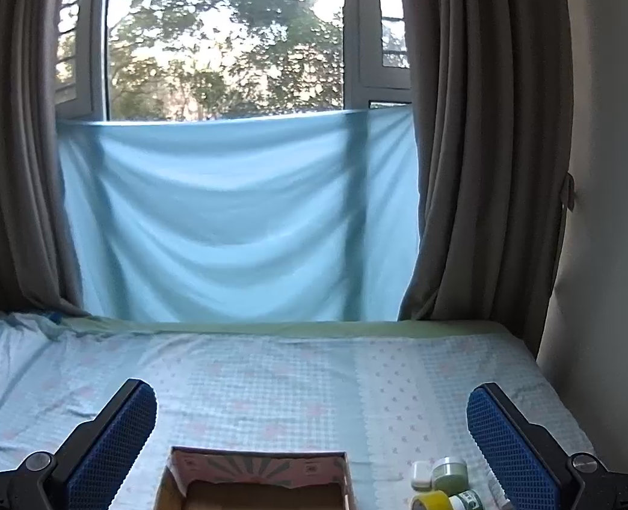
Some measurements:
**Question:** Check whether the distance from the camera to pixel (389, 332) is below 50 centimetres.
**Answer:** no

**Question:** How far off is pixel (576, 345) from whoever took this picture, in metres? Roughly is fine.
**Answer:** About 0.90 metres.

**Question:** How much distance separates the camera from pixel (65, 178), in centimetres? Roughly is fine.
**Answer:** 116 centimetres, roughly.

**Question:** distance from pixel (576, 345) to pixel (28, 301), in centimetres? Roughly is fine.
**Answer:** Estimated: 188 centimetres.

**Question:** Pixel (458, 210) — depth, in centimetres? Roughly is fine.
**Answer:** Looks like 97 centimetres.

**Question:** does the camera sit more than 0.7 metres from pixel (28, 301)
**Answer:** yes

